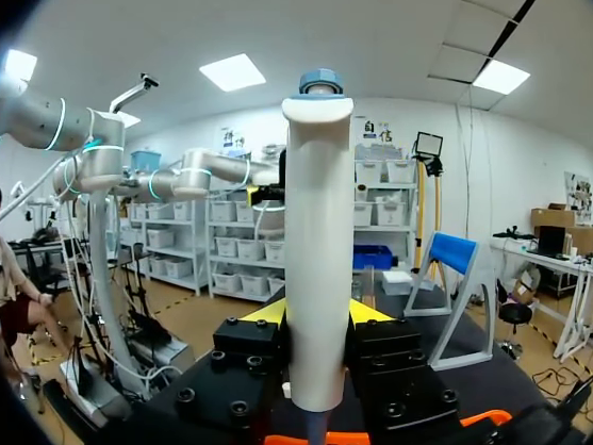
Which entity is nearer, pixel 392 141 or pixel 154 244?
pixel 392 141

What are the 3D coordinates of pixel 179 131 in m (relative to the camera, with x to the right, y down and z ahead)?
(-2.116, -1.584, 3.372)

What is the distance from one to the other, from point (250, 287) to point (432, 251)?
7.362ft

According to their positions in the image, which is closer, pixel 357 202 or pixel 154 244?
pixel 357 202

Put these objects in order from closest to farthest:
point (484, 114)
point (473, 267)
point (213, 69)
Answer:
1. point (473, 267)
2. point (213, 69)
3. point (484, 114)

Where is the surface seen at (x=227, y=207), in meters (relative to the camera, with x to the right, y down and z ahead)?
(-0.801, -0.175, 2.510)

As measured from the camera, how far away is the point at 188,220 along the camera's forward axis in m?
2.651

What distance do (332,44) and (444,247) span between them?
2.049m

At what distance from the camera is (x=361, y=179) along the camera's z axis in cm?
214.3

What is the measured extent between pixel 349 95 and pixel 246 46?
1500 millimetres

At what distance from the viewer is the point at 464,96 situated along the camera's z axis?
1925mm

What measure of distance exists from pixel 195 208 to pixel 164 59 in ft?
6.062

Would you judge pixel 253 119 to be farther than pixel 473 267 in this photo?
Yes

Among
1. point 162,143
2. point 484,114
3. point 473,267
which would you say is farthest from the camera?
point 162,143

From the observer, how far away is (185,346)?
1.020m

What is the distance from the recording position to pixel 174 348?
37.92 inches

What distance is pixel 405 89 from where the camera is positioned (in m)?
2.183

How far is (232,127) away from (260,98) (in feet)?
2.048

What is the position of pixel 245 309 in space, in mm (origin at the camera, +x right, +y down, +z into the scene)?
(-591, 974, 2364)

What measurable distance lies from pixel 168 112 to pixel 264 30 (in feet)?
7.634

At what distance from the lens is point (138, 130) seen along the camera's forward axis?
337.9cm

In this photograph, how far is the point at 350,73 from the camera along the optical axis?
2.062m

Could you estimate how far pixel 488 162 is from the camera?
2109 millimetres
